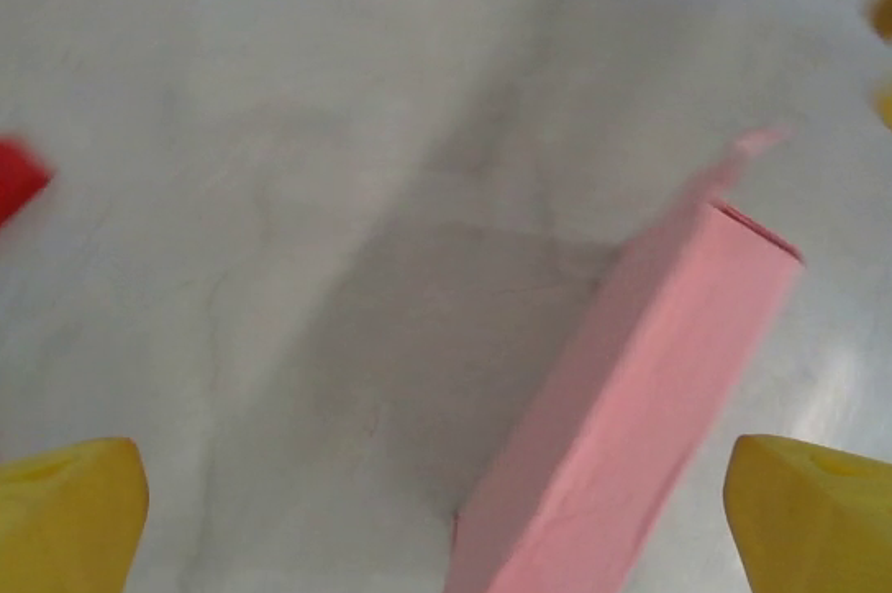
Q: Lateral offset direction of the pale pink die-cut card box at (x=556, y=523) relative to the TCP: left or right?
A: Right.
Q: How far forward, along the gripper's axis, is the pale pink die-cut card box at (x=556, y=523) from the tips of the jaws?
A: 6.5 centimeters.
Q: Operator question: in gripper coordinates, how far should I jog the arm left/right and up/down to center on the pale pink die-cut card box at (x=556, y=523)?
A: Right by 3.8 centimeters and down by 9.0 centimeters.
